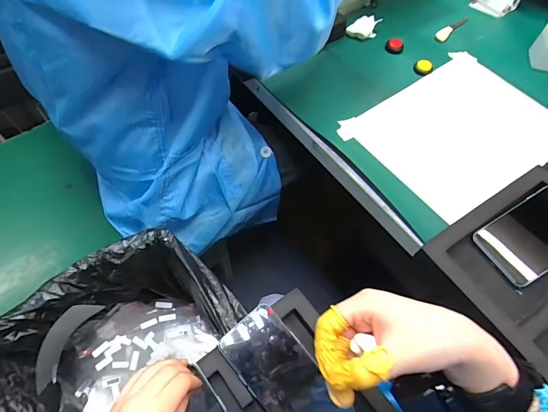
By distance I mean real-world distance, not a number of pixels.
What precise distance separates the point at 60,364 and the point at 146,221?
0.971 feet

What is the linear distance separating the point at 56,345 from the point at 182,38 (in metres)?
0.548

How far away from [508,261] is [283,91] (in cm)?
84.4

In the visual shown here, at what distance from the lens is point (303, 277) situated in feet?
3.698

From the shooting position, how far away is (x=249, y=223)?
2.591ft

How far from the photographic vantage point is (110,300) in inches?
24.12

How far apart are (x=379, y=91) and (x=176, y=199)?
1.304 ft

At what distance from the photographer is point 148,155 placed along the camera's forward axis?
22.39 inches

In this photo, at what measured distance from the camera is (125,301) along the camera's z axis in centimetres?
63.7

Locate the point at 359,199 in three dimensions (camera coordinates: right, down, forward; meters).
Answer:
(0.125, -0.010, 0.529)

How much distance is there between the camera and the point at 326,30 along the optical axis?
1.446ft

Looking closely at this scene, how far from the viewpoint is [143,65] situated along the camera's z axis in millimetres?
473

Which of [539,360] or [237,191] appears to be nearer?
[539,360]

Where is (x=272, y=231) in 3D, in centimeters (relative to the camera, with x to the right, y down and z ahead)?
(-0.5, 8.0, 113.9)

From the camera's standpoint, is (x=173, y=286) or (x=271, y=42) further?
(x=173, y=286)

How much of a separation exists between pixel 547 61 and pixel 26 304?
95.2 cm

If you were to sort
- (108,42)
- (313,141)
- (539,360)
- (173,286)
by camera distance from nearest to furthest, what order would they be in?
(539,360)
(108,42)
(313,141)
(173,286)

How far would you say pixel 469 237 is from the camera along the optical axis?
435mm

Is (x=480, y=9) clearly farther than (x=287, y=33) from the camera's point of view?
Yes

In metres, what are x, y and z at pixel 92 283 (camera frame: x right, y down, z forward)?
(-0.280, 0.119, 0.554)

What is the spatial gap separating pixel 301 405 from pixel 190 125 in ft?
1.284

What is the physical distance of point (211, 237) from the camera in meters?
0.713

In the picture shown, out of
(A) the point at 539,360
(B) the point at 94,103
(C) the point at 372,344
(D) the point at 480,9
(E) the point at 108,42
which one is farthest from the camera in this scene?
(D) the point at 480,9
